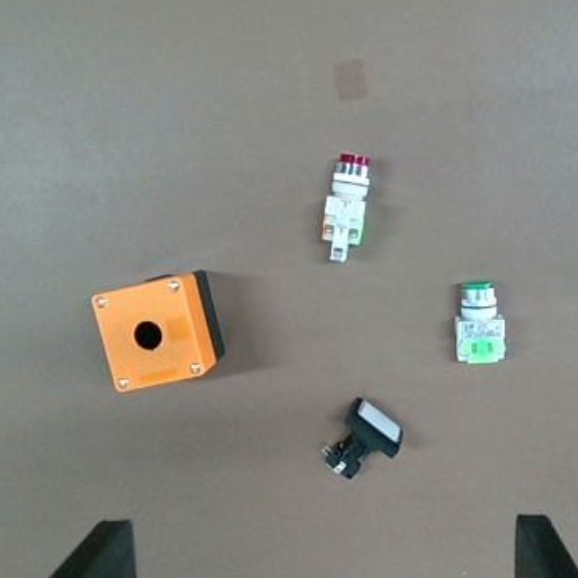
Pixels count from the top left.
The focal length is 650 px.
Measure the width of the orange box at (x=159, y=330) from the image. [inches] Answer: 3.4
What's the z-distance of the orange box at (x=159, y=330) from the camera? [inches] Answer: 19.7
